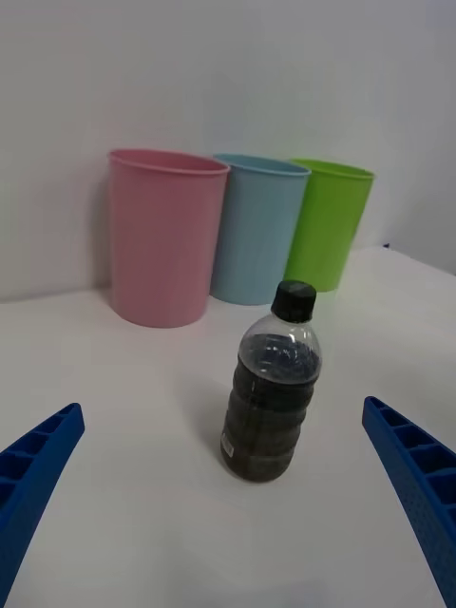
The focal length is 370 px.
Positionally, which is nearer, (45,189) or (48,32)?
(48,32)

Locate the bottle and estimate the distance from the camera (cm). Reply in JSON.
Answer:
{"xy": [272, 384], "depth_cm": 28.5}

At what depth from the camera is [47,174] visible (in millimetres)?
498

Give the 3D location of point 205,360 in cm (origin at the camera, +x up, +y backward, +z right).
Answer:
(-7.2, -49.4, -2.8)

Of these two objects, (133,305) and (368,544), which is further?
(133,305)

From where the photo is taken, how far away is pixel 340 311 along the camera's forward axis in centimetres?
67.4

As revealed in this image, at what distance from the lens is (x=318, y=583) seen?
26.8 cm

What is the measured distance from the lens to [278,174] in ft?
1.742

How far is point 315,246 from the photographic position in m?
0.679

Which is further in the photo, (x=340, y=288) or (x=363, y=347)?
(x=340, y=288)

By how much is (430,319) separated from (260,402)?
533mm

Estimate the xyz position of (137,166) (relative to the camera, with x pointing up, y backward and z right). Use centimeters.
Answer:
(16.1, -43.0, -10.3)

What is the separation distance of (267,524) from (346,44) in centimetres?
76.2

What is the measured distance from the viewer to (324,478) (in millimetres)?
350

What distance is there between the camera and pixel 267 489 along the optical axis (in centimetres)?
33.2

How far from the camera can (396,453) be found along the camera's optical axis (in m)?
0.124

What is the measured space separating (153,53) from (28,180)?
0.239 m

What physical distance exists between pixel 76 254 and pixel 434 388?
0.550 metres
